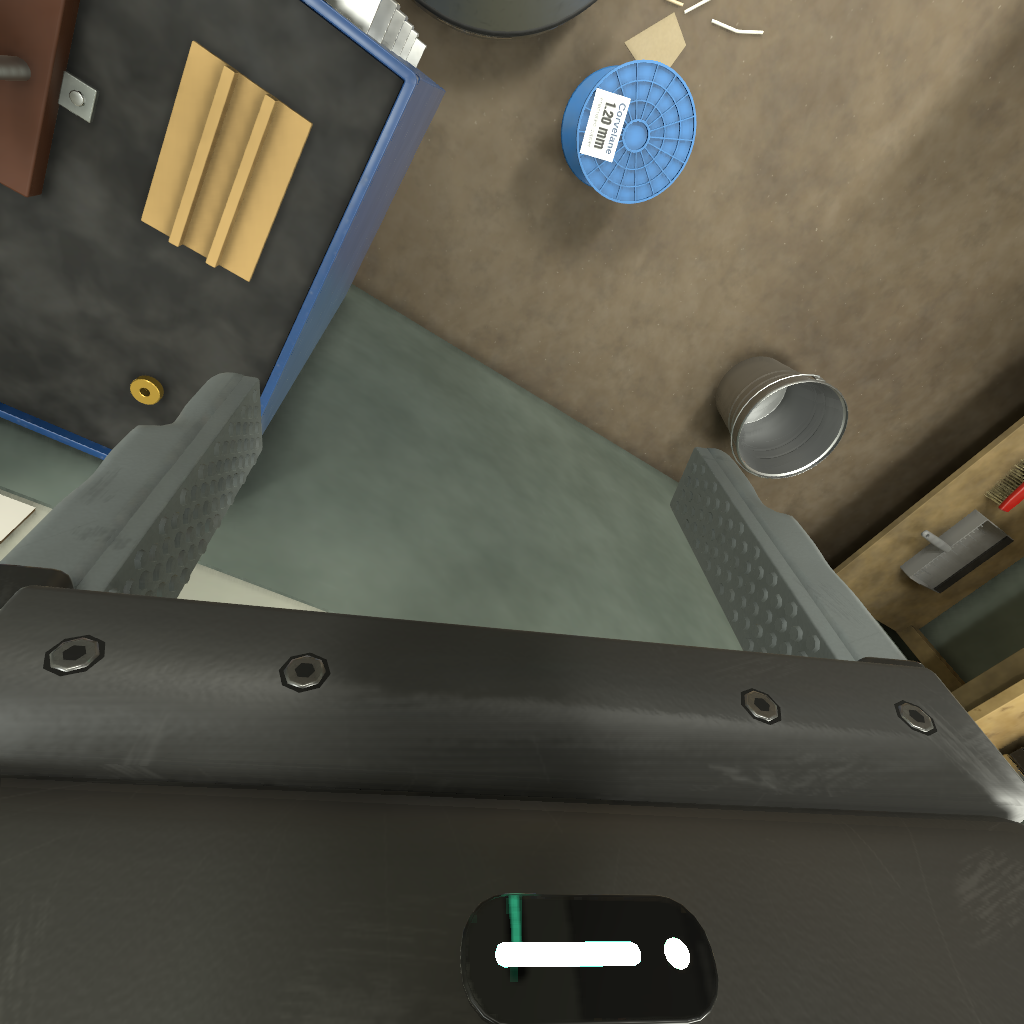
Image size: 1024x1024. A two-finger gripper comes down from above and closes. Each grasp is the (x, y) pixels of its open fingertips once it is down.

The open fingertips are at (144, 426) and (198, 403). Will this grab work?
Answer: No

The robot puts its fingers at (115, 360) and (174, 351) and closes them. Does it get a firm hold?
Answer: No

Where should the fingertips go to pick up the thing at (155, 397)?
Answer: [[127, 367], [172, 404]]

